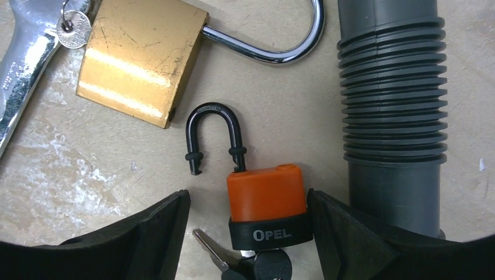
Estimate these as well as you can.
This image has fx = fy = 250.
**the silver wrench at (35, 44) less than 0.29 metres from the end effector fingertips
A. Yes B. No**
A

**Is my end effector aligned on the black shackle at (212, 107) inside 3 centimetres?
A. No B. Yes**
A

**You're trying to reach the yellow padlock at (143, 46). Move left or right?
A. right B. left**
B

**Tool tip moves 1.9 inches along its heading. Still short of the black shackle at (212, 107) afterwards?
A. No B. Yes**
A

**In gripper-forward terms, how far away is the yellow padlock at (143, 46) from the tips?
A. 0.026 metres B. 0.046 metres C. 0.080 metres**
B

